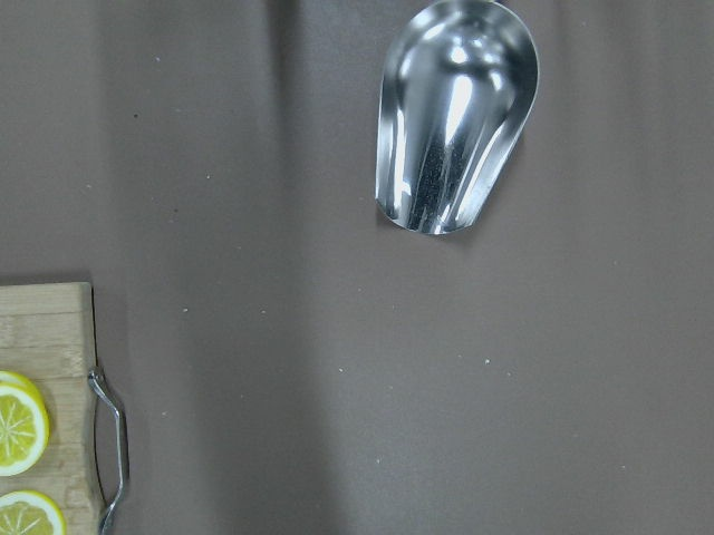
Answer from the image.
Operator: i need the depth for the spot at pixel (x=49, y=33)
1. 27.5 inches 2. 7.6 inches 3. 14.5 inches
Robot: 3
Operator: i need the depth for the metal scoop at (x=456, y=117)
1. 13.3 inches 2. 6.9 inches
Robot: 1
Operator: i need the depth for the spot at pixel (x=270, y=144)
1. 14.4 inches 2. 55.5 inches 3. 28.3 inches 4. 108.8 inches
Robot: 1
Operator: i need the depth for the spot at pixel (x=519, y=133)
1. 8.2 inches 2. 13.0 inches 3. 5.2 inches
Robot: 2
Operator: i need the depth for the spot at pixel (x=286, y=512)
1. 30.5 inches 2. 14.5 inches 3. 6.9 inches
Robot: 2
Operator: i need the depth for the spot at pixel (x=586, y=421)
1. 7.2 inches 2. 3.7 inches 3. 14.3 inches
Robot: 3
